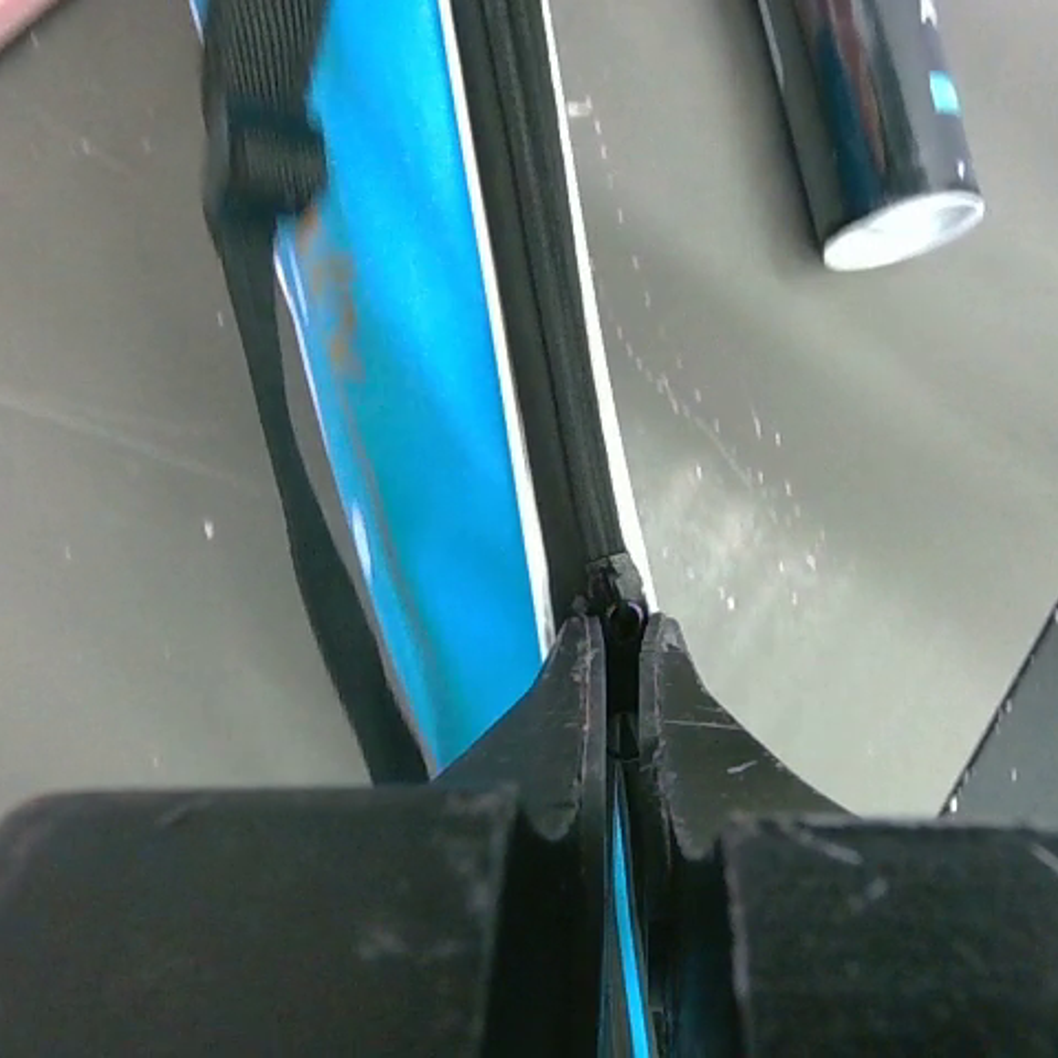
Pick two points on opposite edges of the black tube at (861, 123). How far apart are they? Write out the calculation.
Actual size ≈ 6.8 cm
Edges: (792, 140), (959, 100)
Size in pixels = √((959 − 792)² + (140 − 100)²) = 172 px
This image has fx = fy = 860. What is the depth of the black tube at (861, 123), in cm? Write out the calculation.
Distance from the camera = focal length × actual size ÷ size in pixels = 860 × 6.8 ÷ 172 = 34.0 cm
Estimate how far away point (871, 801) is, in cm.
37.4
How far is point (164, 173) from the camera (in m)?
0.322
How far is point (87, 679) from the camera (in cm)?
30.2
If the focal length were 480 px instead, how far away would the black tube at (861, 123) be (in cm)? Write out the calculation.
Distance from the camera = focal length × actual size ÷ size in pixels = 480 × 6.8 ÷ 172 = 19.0 cm
